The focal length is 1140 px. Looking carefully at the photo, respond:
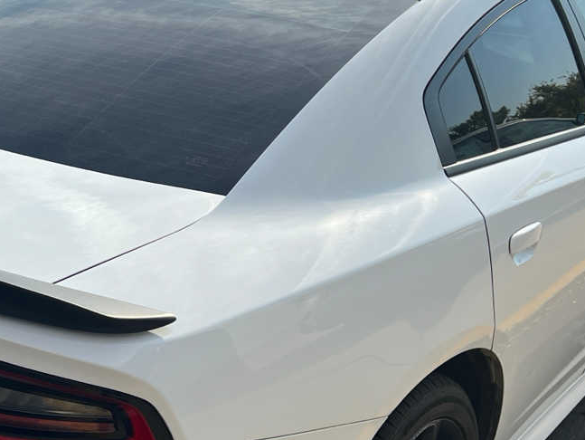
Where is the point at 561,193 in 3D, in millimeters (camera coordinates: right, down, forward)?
(688, -65, 3079)

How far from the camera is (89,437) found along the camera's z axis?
185 centimetres

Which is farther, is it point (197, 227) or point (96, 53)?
point (96, 53)

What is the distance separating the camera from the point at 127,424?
1.85 m

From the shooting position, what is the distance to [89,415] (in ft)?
6.06

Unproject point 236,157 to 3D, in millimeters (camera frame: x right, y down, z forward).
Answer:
(-123, -135, 2490)

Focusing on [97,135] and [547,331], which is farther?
[547,331]

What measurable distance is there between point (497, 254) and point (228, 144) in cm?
70

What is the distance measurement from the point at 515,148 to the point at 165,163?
3.27ft

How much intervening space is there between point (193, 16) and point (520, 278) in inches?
41.8

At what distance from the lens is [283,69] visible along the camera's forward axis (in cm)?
274

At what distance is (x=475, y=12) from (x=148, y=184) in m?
1.09

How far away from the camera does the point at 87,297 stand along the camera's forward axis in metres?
1.84

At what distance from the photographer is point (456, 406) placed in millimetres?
2673

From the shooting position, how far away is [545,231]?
298 cm

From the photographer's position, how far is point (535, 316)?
300 cm

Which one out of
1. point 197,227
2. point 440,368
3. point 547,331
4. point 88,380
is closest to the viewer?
point 88,380

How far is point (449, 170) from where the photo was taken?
2743mm

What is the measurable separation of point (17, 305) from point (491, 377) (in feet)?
4.72

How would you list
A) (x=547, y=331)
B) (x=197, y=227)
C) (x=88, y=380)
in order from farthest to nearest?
(x=547, y=331)
(x=197, y=227)
(x=88, y=380)

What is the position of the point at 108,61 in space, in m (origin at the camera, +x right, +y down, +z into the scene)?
(-0.46, -0.40, 2.87)

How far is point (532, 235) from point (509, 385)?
38cm
